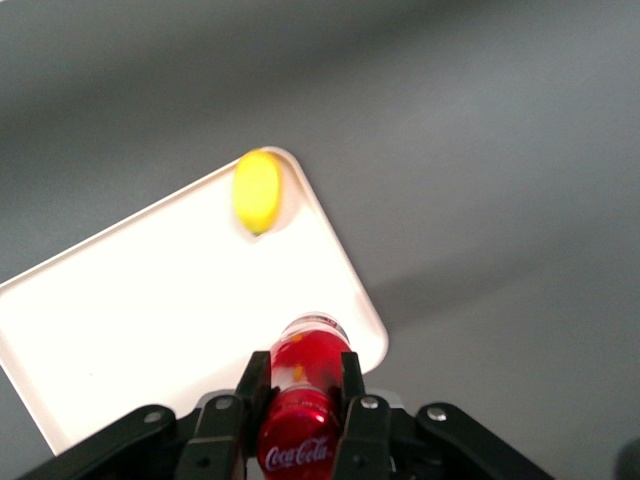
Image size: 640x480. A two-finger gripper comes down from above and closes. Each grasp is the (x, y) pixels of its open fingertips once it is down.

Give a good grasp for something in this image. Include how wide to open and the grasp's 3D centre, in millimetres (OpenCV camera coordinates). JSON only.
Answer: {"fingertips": [[227, 194], [294, 195]], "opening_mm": 67, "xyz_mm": [-64, -46, 390]}

